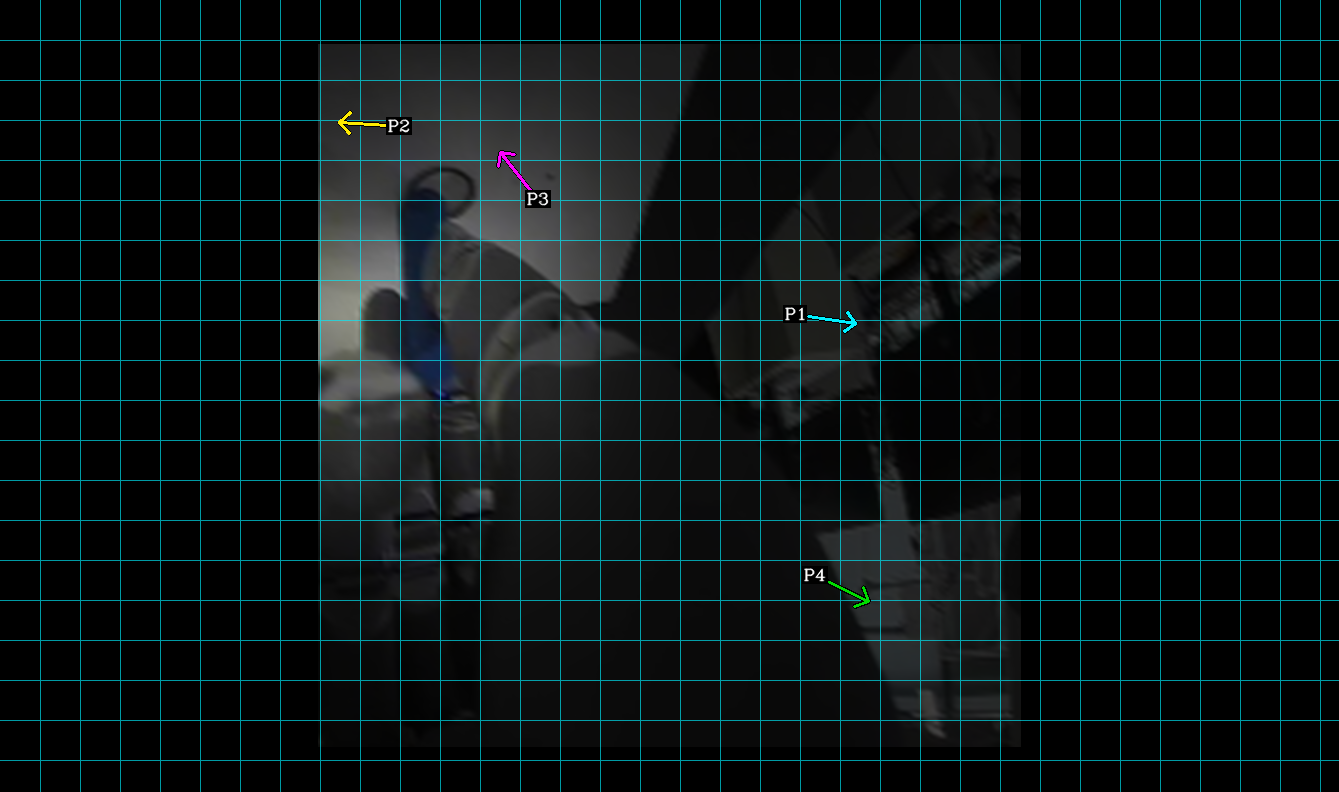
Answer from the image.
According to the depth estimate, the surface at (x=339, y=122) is 8.6 cm from the camera.
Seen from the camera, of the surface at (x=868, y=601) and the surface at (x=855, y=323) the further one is the surface at (x=868, y=601).
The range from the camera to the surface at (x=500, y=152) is 12.5 cm.
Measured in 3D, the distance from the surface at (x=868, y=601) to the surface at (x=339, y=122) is 389.6 cm.
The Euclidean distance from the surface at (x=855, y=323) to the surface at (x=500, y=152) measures 174.9 cm.
